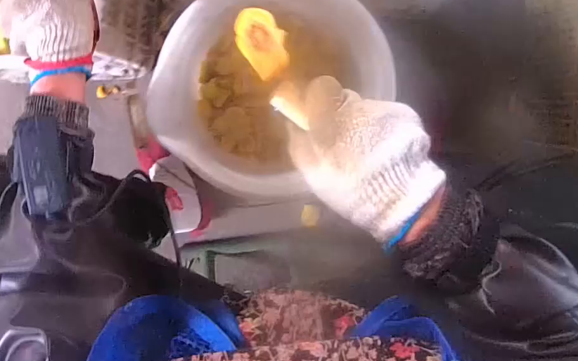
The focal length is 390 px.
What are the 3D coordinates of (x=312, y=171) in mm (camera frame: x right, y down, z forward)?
(18, -7, 289)

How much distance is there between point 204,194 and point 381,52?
39.9 cm

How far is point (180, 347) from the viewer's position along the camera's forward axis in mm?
286

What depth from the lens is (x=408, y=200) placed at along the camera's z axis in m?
0.265

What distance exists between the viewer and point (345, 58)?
21.08 inches

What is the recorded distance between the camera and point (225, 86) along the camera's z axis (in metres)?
0.566

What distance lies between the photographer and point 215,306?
340mm

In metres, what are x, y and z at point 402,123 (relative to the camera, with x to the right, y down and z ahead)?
(0.083, -0.040, 0.274)

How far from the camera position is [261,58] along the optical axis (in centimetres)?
26.5

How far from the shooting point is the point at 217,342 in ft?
0.975

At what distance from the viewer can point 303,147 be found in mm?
292

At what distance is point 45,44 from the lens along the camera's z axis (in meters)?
0.257

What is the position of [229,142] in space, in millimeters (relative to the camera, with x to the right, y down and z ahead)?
(-91, -58, 591)
